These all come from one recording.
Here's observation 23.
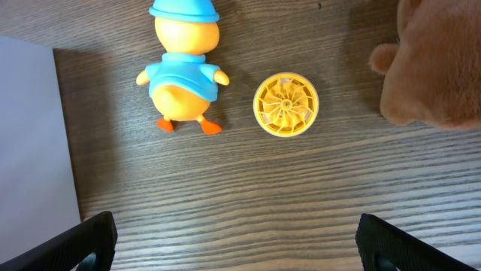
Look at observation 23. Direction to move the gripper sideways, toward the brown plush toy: right.
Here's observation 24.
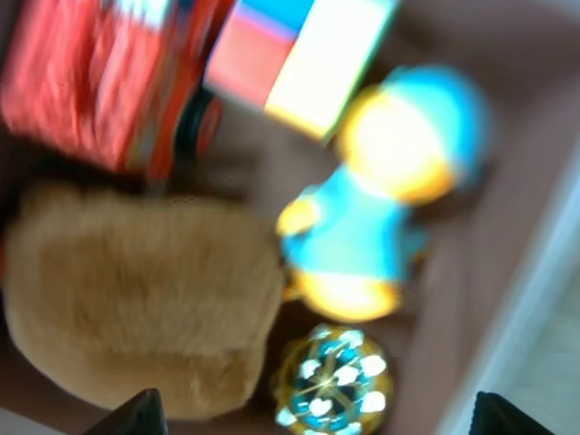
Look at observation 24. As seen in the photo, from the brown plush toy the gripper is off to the right.
